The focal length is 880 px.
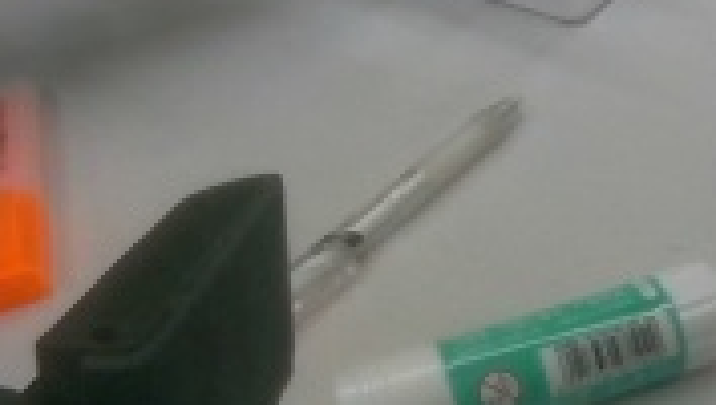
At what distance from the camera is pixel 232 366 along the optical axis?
0.275ft

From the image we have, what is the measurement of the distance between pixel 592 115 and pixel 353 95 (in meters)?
0.09

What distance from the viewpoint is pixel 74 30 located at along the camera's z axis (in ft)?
1.34

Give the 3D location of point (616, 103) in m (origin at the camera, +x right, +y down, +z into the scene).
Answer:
(0.093, -0.036, 0.304)

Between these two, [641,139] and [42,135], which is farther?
[42,135]

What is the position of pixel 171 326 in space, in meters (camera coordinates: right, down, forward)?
(-0.014, 0.010, 0.072)

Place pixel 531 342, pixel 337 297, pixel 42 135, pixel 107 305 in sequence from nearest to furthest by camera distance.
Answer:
pixel 107 305, pixel 531 342, pixel 337 297, pixel 42 135

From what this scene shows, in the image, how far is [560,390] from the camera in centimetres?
20.1

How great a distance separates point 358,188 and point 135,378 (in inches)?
8.92

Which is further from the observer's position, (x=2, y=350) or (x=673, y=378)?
(x=2, y=350)

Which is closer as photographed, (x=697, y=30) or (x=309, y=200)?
(x=309, y=200)

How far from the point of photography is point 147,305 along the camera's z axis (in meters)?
0.07

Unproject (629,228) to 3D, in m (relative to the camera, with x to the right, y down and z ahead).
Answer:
(0.082, 0.008, 0.257)

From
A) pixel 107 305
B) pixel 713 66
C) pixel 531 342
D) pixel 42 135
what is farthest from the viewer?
pixel 42 135

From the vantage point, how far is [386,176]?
0.30 meters

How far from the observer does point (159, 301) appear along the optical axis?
0.08 metres

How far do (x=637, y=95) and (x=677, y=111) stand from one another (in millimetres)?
18

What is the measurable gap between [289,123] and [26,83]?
4.77 inches

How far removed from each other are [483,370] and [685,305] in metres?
0.05

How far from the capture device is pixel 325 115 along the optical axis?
32.8 cm

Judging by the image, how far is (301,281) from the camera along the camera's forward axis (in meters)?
0.26

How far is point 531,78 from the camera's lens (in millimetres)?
324

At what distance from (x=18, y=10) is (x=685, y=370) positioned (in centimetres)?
34.9
